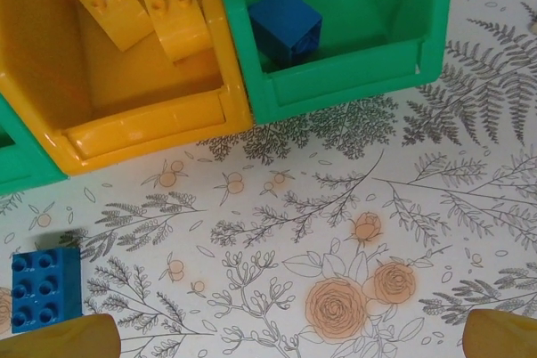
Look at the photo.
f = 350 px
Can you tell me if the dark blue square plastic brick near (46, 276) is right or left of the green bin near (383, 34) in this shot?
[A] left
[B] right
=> A
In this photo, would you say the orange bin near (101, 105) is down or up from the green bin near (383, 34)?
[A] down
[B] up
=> A
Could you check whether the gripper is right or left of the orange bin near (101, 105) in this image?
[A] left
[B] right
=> B
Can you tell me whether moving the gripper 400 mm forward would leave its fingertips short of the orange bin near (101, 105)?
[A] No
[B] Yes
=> A
